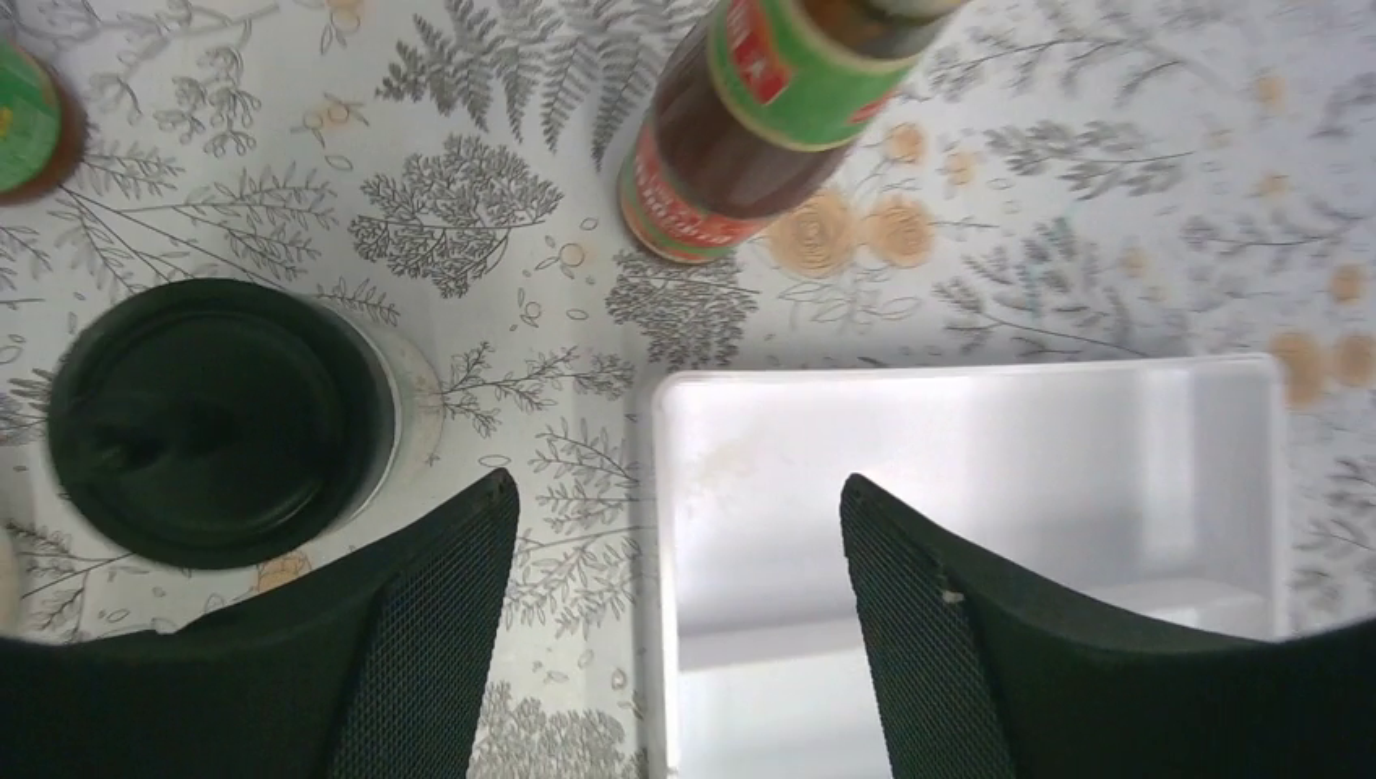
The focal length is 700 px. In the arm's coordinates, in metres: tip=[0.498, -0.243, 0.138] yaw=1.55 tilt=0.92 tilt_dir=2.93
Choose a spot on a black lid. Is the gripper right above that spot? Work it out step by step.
Black lid: at (221, 417)
Spot straight below the gripper: (608, 452)
Offset right in the image ≈ -0.092 m
Offset up in the image ≈ 0.014 m
Image right, in the arm's axes = (cos(yaw), sin(yaw)) = (cos(1.55), sin(1.55)) = (0.021, 1.000)
Image up, in the arm's axes = (-sin(yaw), cos(yaw)) = (-1.000, 0.021)
Move = offset right * image right + offset up * image up = -0.092 * (0.021, 1.000) + 0.014 * (-1.000, 0.021) = (-0.016, -0.092) m
Goal = tip + move = (0.498, -0.243) + (-0.016, -0.092) = (0.482, -0.335) m
Length of the move = sqrt((-0.016)^2 + (-0.092)^2) = 0.093 m
Lined up (within 0.02 m)? 0.093 >= 0.02, so no
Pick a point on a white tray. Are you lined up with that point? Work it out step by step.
White tray: at (1096, 466)
Spot straight below the gripper: (608, 452)
Offset right in the image ≈ 0.221 m
Offset up in the image ≈ -0.009 m
Image right, in the arm's axes = (cos(yaw), sin(yaw)) = (cos(1.55), sin(1.55)) = (0.021, 1.000)
Image up, in the arm's axes = (-sin(yaw), cos(yaw)) = (-1.000, 0.021)
Move = offset right * image right + offset up * image up = 0.221 * (0.021, 1.000) + (-0.009) * (-1.000, 0.021) = (0.014, 0.221) m
Goal = tip + move = (0.498, -0.243) + (0.014, 0.221) = (0.512, -0.022) m
Length of the move = sqrt(0.014^2 + 0.221^2) = 0.221 m
Lined up (within 0.02 m)? 0.221 >= 0.02, so no
